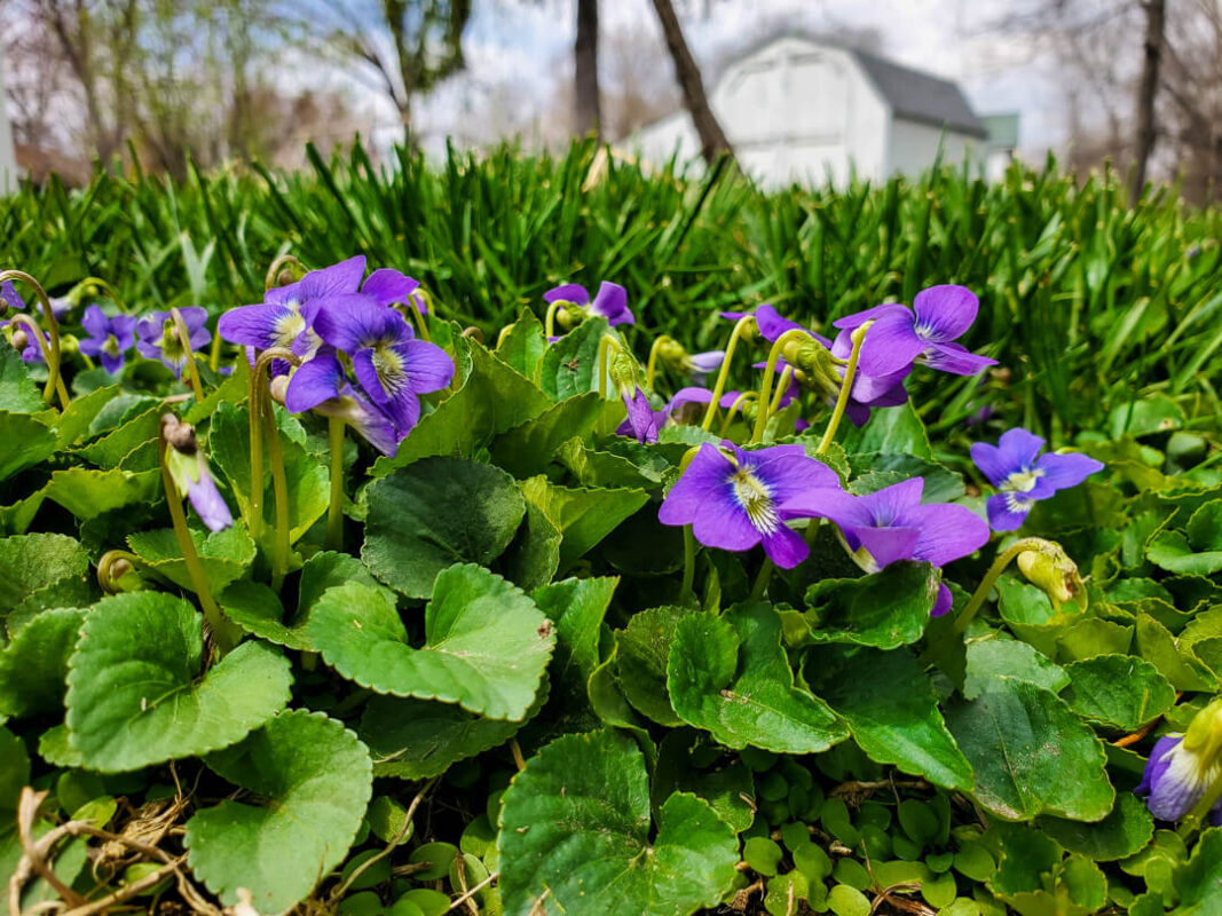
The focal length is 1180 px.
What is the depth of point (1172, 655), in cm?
19.2
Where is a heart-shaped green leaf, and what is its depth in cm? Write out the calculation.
Location: (455, 647)
Edge pixels: (308, 630), (550, 655)
Span in the image = √((550 − 308)² + (655 − 630)²) = 243 px
True span ≈ 3.3 cm
Depth = focal length × true span / span in the image = 1180 × 3.3 / 243 = 16.0 cm
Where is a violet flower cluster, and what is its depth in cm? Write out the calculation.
Location: (810, 492)
Edge pixels: (673, 488), (986, 542)
Span in the image = √((986 − 673)² + (542 − 488)²) = 318 px
True span ≈ 4.6 cm
Depth = focal length × true span / span in the image = 1180 × 4.6 / 318 = 17.1 cm
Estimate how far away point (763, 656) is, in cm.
17.9
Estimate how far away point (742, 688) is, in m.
0.18
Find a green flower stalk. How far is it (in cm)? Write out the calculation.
Location: (209, 507)
Edge pixels: (172, 415), (223, 654)
Span in the image = √((223 − 172)² + (654 − 415)²) = 244 px
True span ≈ 3.2 cm
Depth = focal length × true span / span in the image = 1180 × 3.2 / 244 = 15.5 cm
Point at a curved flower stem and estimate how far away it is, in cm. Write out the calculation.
Location: (273, 455)
Edge pixels: (266, 349), (277, 589)
Span in the image = √((277 − 266)² + (589 − 349)²) = 240 px
True span ≈ 3.5 cm
Depth = focal length × true span / span in the image = 1180 × 3.5 / 240 = 17.2 cm
